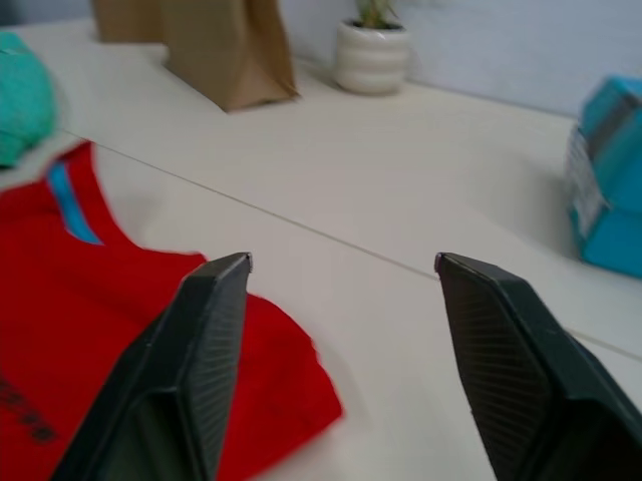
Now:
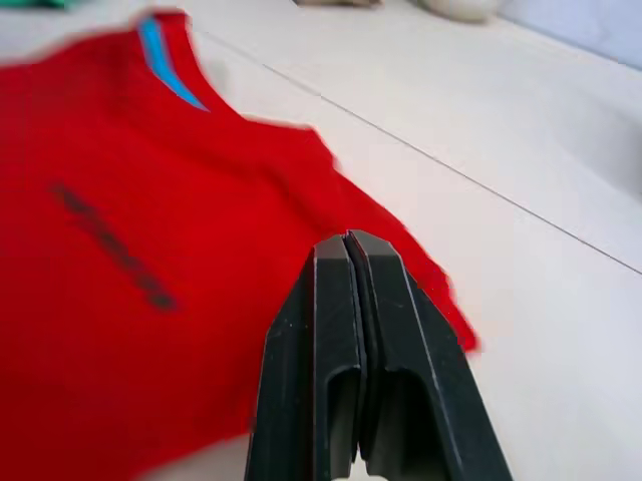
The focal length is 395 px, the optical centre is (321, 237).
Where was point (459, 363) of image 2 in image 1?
on the gripper
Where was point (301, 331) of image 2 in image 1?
on the gripper
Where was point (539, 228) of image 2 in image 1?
hidden
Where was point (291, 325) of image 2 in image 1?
on the gripper
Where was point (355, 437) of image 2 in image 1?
on the gripper
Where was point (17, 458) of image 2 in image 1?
out of view
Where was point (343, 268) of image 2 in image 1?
on the gripper
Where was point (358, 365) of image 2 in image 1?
on the gripper
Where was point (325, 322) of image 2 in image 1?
on the gripper
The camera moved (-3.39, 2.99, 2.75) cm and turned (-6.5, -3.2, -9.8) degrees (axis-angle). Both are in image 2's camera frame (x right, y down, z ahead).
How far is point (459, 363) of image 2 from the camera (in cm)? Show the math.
Same point in image 1: it moves with the camera, so can't triangulate
Depth by eye ≈ 6.0 cm
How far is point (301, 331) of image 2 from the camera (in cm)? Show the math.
Same point in image 1: it moves with the camera, so can't triangulate
Depth by eye ≈ 6.4 cm
